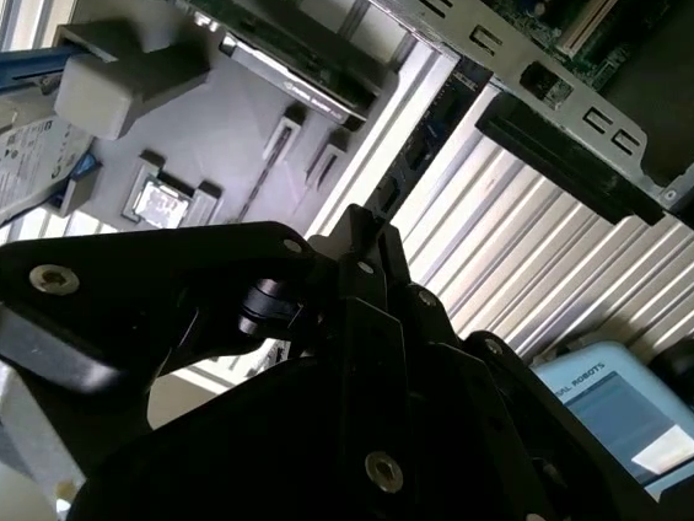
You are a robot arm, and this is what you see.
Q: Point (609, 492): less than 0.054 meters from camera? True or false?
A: false
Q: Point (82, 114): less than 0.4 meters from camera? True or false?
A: true
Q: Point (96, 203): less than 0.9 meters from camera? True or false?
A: true
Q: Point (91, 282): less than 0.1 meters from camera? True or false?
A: true
